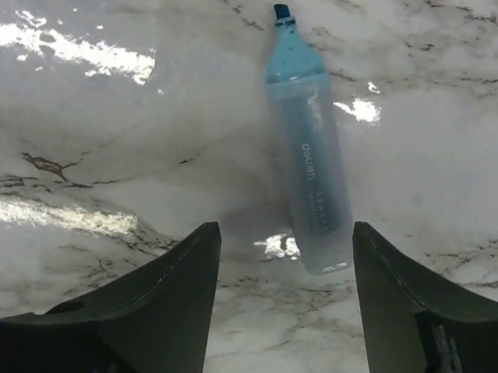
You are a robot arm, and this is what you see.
sideways move to the light blue pen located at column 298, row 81 (inches; count right as positive) ... 0.2
the light blue pen forward offset from the gripper tips along the gripper's pointing direction (inches) ... 1.5
